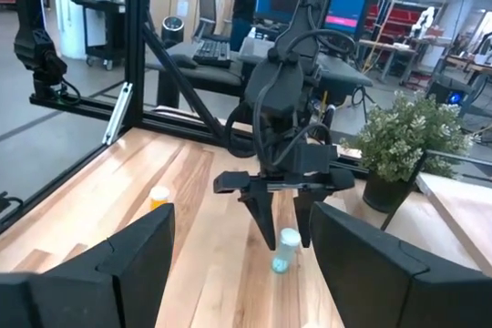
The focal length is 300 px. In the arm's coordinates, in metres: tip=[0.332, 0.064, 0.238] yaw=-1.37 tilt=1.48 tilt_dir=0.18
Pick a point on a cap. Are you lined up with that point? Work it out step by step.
Cap: at (288, 240)
Spot straight below the gripper: below the picture
Error right in the picture ~ 0.108 m
Error up in the picture ~ 0.207 m
Picture right, in the arm's axes = (cos(yaw), sin(yaw)) = (cos(-1.37), sin(-1.37)) = (0.199, -0.980)
Picture up, in the arm's axes = (-sin(yaw), cos(yaw)) = (0.980, 0.199)
Move = error right * picture right + error up * picture up = 0.108 * (0.199, -0.980) + 0.207 * (0.980, 0.199) = (0.224, -0.065) m
Goal = tip + move = (0.332, 0.064) + (0.224, -0.065) = (0.556, -0.001) m
Length of the move = sqrt(0.224**2 + (-0.065)**2) = 0.233 m
Lined up (within 0.02 m)? 0.233 >= 0.02, so no
